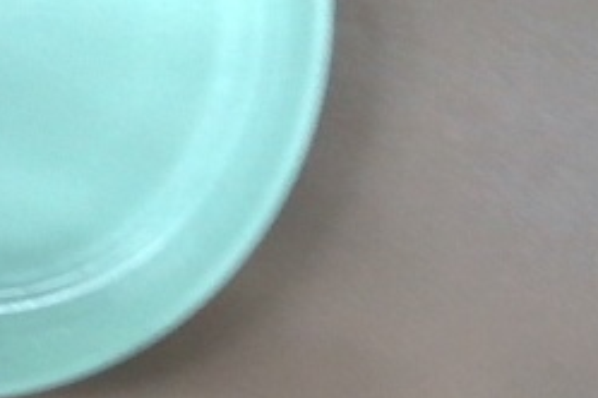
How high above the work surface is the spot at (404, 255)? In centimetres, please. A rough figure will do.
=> 0 centimeters
